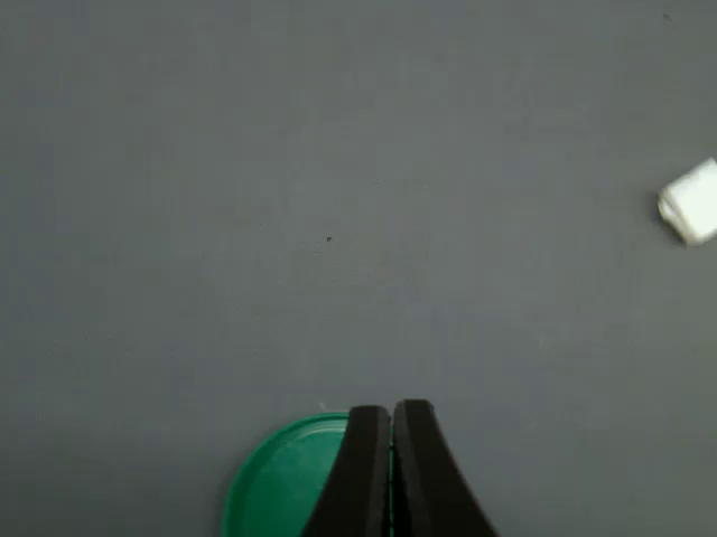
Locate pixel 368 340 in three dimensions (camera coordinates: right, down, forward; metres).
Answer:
(0.004, 0.030, 0.280)

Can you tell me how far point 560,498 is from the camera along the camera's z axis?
0.270 metres

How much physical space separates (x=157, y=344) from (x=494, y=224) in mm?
148

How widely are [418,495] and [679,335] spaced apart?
18.4 cm

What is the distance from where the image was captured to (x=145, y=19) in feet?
0.980

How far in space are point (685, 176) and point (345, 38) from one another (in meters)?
0.154

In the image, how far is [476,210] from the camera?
0.937ft

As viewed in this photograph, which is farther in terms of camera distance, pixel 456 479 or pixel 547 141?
pixel 547 141

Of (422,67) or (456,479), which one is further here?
(422,67)

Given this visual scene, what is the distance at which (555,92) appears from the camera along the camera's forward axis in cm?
29.1

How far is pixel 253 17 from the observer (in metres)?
0.298

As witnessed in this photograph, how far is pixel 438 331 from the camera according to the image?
11.00 inches

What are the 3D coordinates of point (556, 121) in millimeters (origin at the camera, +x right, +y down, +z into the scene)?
(83, -62, 289)

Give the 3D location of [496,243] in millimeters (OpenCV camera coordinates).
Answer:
(57, -10, 284)

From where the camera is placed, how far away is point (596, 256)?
11.10 inches

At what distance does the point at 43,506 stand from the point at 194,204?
0.135 metres

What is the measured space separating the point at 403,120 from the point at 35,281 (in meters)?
0.168

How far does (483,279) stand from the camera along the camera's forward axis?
11.10 inches

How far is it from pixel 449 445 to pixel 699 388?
0.102 m

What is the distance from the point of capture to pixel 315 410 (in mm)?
277
